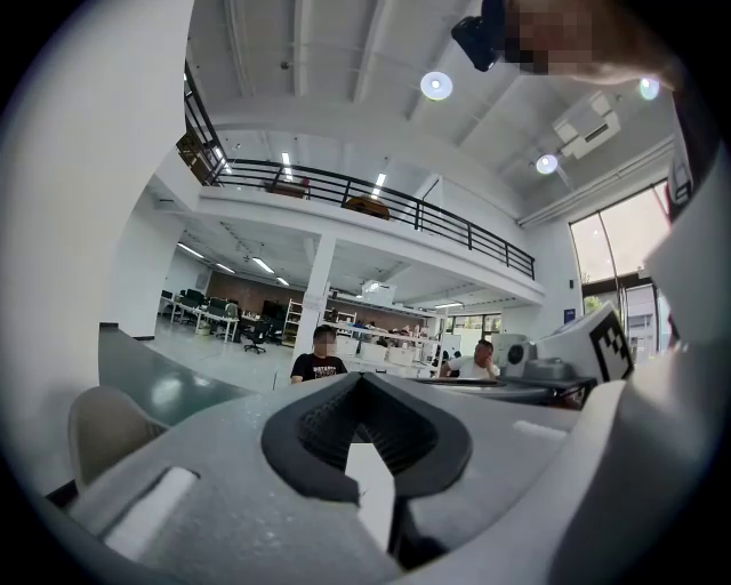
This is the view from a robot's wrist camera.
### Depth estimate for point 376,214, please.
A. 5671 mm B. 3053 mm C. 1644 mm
B

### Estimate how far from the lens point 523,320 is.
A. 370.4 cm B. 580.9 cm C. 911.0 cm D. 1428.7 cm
A

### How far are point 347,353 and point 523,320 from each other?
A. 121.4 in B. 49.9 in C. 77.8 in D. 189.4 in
D

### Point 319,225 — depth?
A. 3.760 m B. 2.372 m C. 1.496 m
B

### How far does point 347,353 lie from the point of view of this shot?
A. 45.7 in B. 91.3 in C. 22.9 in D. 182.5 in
B

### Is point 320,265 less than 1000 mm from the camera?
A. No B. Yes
A

